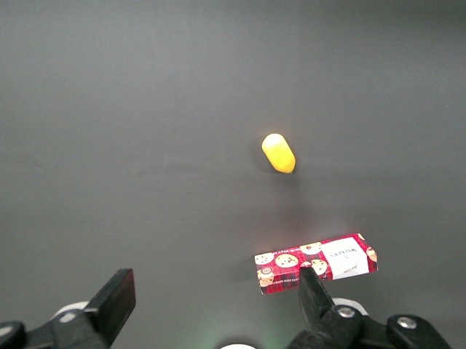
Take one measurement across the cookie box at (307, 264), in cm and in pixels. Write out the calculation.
Real size ≈ 25.6 cm
Edges: (257, 275), (373, 250)
Size in the image = sqrt((373 - 257)^2 + (275 - 250)^2) = 119 px
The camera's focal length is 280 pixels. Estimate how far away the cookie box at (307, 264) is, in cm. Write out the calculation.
Distance = focal length * real size / size in the image = 280 * 25.6 / 119 = 60.2 cm
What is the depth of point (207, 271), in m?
0.642
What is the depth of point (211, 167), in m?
0.589
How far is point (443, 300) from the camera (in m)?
0.657
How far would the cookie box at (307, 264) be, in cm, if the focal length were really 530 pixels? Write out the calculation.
Distance = focal length * real size / size in the image = 530 * 25.6 / 119 = 114.0 cm
